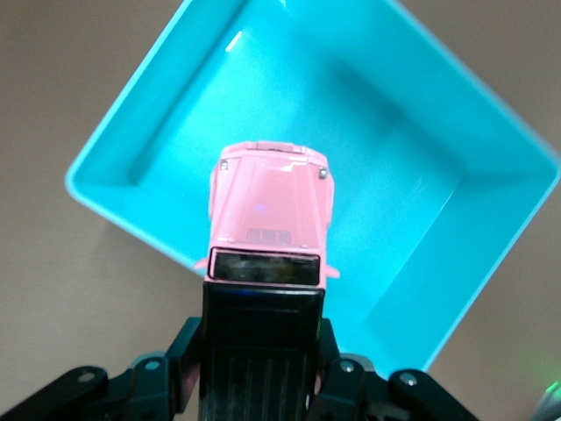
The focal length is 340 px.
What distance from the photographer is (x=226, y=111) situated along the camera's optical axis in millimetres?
324

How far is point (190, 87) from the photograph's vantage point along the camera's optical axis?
31.1 cm

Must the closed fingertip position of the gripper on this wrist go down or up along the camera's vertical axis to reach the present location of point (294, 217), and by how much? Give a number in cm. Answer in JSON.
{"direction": "up", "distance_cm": 5.8}

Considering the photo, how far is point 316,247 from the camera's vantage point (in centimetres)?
13.8

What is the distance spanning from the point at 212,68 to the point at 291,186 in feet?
0.725

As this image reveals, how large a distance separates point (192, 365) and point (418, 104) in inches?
11.89

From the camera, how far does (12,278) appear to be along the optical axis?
311 mm

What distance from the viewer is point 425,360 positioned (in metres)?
0.297

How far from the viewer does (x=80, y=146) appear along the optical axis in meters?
0.306

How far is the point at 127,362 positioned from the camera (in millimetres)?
342

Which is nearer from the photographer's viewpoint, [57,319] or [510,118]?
[510,118]

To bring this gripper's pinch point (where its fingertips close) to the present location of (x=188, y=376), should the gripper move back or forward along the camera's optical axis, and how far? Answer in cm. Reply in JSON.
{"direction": "back", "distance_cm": 3.1}

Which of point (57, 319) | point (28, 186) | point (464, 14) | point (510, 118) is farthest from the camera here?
point (464, 14)

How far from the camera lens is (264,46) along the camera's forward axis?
1.052ft

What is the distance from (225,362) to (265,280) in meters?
0.036

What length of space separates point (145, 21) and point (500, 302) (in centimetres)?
49.9

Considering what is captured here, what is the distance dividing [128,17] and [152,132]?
0.102m

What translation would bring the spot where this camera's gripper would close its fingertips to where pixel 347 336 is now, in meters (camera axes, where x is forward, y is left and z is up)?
(0.222, -0.085, -0.082)

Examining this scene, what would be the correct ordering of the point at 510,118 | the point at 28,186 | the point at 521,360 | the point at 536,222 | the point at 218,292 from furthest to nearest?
the point at 521,360 > the point at 536,222 > the point at 28,186 > the point at 510,118 > the point at 218,292

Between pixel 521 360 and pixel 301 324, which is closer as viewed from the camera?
pixel 301 324

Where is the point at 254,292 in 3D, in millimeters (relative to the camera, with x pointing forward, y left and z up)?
(128, 11, -30)

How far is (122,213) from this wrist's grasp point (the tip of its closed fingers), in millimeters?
139

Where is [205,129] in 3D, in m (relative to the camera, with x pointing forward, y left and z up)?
(0.323, 0.074, 0.079)

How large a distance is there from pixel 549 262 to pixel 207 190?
1.402ft

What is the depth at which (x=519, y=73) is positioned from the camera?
376mm

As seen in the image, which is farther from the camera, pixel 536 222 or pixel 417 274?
pixel 536 222

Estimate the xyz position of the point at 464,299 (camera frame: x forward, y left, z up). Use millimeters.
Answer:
(302, -163, -79)
